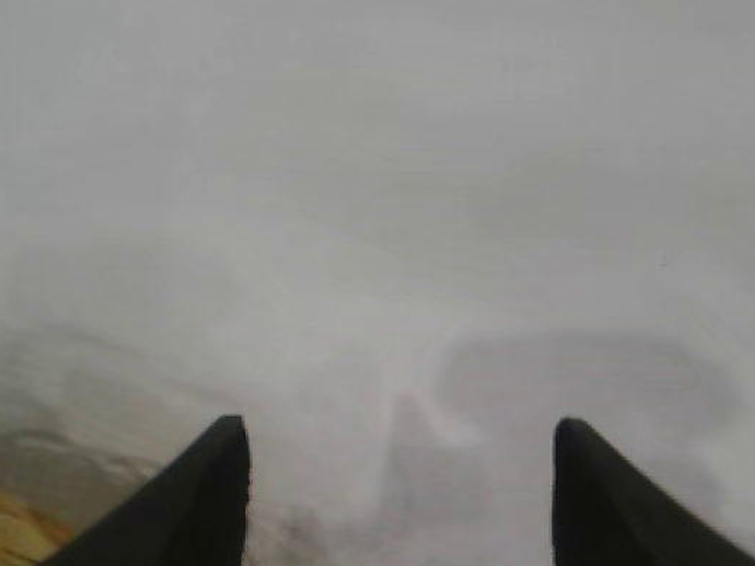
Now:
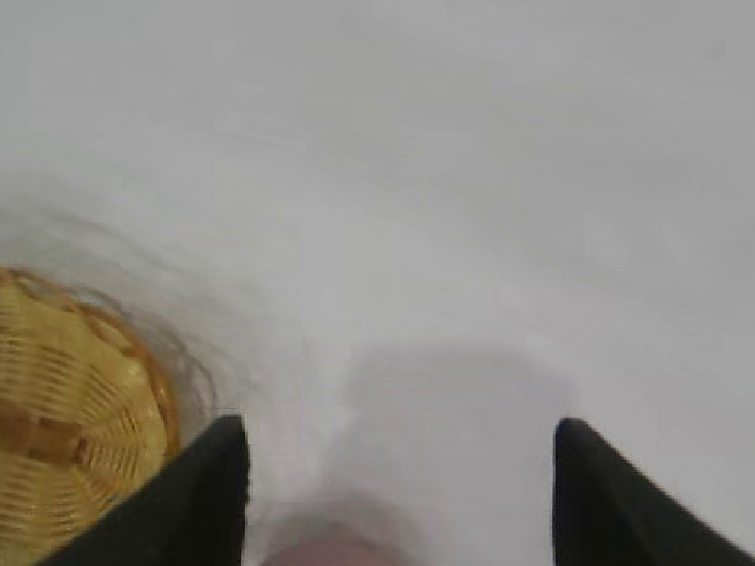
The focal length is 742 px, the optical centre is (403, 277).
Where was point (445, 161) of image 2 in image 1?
[477, 212]
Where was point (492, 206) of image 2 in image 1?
[547, 256]
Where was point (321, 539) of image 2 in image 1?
out of view
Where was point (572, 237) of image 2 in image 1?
[658, 277]
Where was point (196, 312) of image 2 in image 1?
hidden
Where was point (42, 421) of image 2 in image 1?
out of view
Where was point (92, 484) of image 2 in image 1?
out of view
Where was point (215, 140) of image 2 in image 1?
[204, 239]
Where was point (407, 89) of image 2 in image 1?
[418, 133]
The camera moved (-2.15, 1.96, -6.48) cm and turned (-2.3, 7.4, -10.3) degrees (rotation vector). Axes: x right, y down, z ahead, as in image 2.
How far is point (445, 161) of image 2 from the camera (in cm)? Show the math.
Match in image 1: (477, 212)
Lens distortion: small
Without the rotation = (477, 212) rotated by (2.3, -7.4, 10.3) degrees = (395, 188)
Parallax in x = 395 - 445 = -50 px
Pixels from centre = 395 - 403 = -8 px
Depth = (focal length × move right - pixels from centre × move ahead) / parallax = (742 × (-2.15) - (-8) × (-6.48)) / (-50) = (-1595.3 - 51.84) / (-50) = -1647.14 / (-50) = 32.9 cm
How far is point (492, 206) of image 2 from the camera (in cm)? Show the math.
Match in image 1: (547, 256)
Lens distortion: small
Without the rotation = (547, 256) rotated by (2.3, -7.4, 10.3) degrees = (454, 244)
Parallax in x = 454 - 492 = -38 px
Pixels from centre = 454 - 403 = 51 px
Depth = (focal length × move right - pixels from centre × move ahead) / parallax = (742 × (-2.15) - 51 × (-6.48)) / (-38) = (-1595.3 - (-330.48)) / (-38) = -1264.82 / (-38) = 33.3 cm
